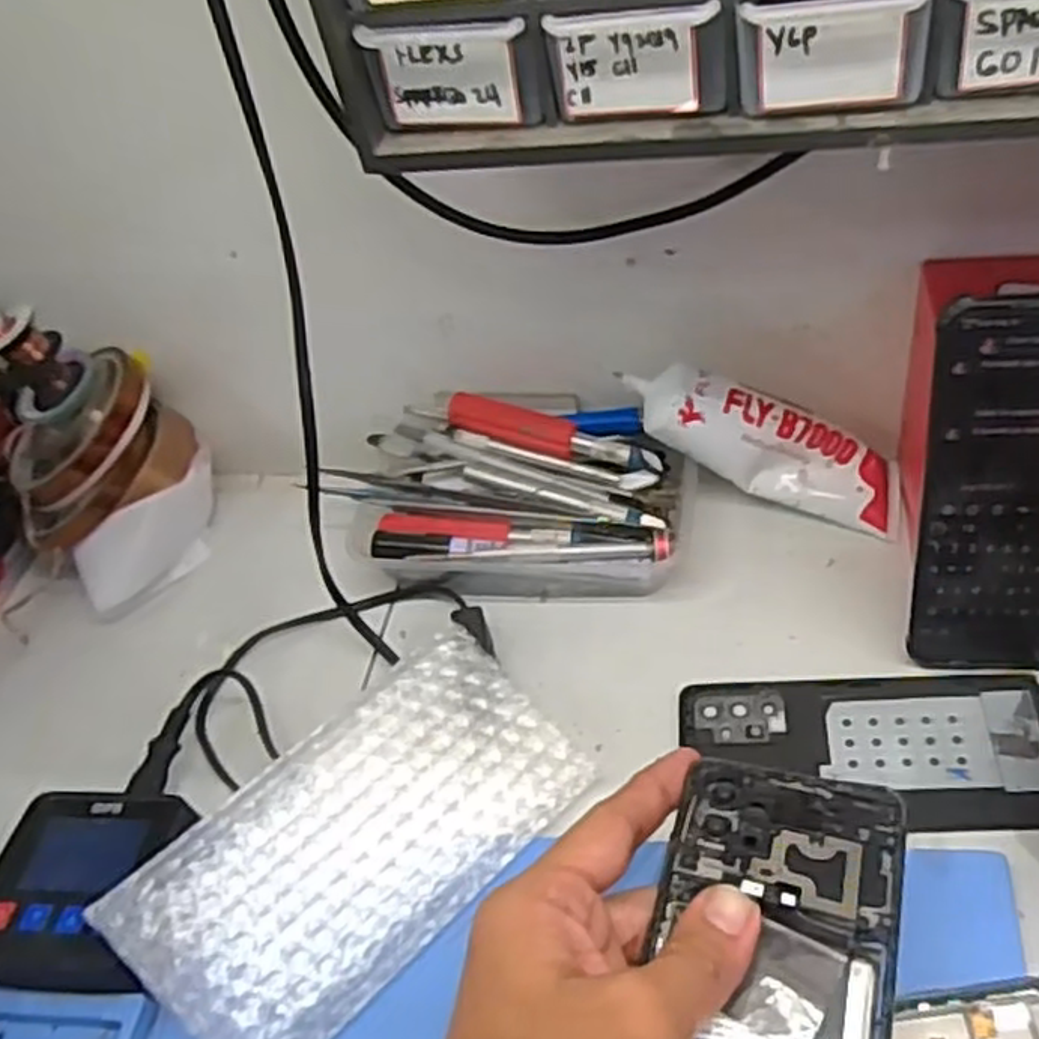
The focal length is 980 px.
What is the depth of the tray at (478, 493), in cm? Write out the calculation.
Edges: (323, 472), (677, 531)
Actual span: about 18.5 cm
Apparent span = sqrt((677 - 323)^2 + (531 - 472)^2) = 359 px
Depth = focal length * actual span / apparent span = 980 * 18.5 / 359 = 50.5 cm
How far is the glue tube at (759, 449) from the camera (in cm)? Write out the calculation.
Edges: (622, 381), (895, 487)
Actual span: about 14.6 cm
Apparent span = sqrt((895 - 622)^2 + (487 - 381)^2) = 293 px
Depth = focal length * actual span / apparent span = 980 * 14.6 / 293 = 48.8 cm
